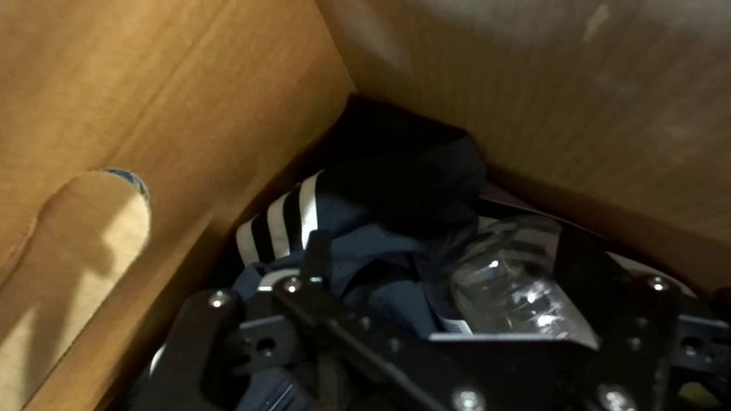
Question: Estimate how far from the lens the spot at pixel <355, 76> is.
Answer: 9.3 inches

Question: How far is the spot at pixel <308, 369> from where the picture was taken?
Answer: 4.5 inches

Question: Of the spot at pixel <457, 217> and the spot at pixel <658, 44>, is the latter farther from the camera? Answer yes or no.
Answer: no

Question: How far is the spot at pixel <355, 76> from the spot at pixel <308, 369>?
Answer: 6.7 inches

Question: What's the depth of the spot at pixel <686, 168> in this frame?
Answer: 4.8 inches

